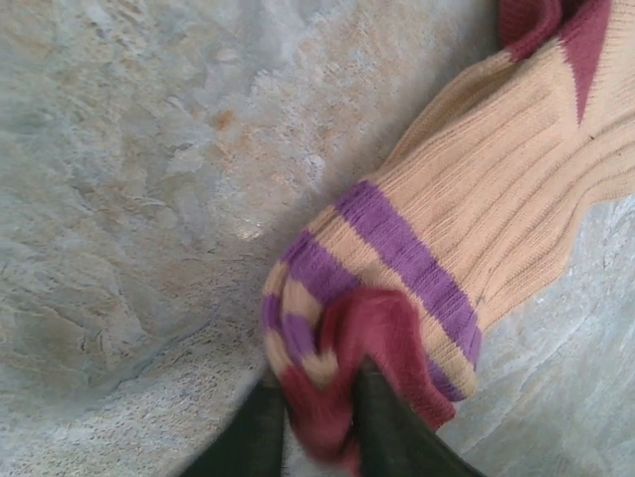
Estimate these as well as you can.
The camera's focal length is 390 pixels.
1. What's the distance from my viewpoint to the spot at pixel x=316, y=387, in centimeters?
9.3
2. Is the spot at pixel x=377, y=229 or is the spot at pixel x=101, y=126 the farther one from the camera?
spot at pixel x=377, y=229
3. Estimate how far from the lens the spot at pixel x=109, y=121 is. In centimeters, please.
8.0
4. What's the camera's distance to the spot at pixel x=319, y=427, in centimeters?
9.0
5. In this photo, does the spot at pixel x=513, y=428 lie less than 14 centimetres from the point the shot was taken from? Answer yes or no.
no
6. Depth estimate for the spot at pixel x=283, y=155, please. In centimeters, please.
9.8
